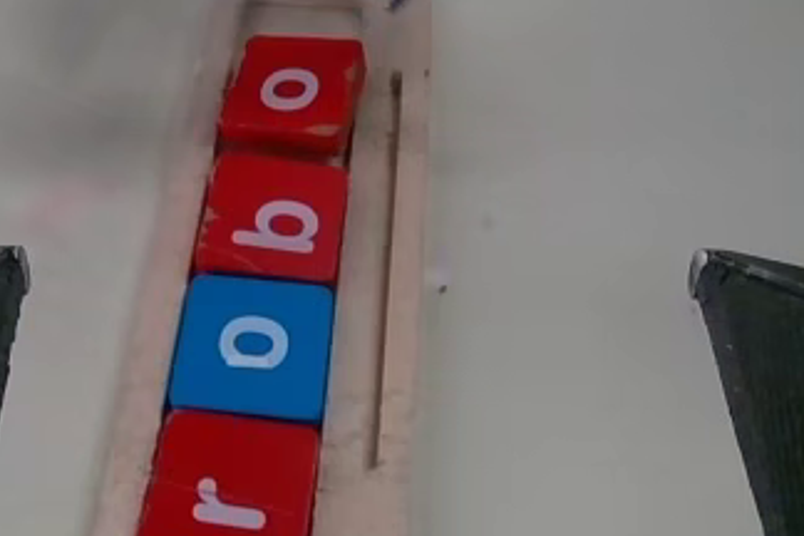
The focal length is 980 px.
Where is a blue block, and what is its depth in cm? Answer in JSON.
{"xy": [254, 336], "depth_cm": 20.1}
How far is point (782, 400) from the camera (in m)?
0.09
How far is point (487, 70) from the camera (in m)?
0.25
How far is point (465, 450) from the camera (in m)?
0.19
